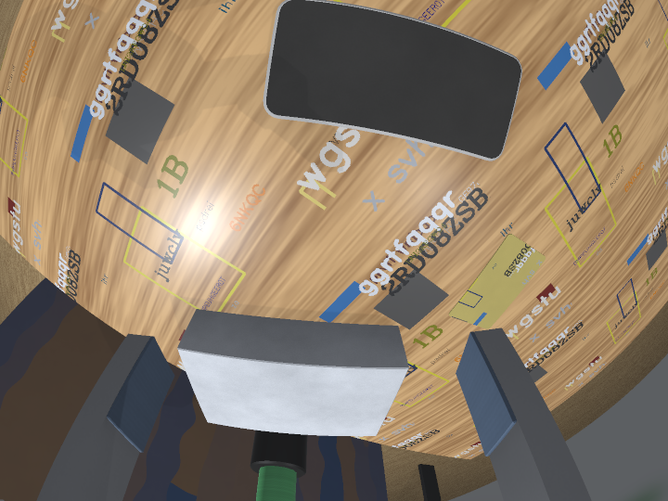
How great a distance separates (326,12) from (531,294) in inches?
10.63

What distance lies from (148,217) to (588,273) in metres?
0.39

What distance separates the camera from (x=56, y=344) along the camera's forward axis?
13.27 inches

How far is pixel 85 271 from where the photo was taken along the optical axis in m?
0.21

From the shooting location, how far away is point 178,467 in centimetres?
34.9

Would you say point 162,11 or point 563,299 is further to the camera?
point 563,299

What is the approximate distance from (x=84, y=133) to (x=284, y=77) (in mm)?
154

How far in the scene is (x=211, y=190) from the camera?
7.07 inches

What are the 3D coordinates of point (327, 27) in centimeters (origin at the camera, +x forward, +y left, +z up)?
(12.7, 0.4, 11.7)

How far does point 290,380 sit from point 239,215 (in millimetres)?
123

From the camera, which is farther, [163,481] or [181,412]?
[181,412]

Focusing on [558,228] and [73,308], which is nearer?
[558,228]

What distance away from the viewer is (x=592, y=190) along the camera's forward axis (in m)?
0.18

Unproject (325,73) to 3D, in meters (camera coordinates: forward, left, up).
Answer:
(0.140, 0.005, 0.094)

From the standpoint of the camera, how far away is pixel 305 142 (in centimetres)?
16.7

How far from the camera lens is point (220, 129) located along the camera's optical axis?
161mm

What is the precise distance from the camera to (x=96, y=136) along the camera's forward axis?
0.505 ft

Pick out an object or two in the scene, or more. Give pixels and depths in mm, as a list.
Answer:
- phone (390, 77): 141 mm
- card (498, 283): 221 mm
- box (293, 373): 199 mm
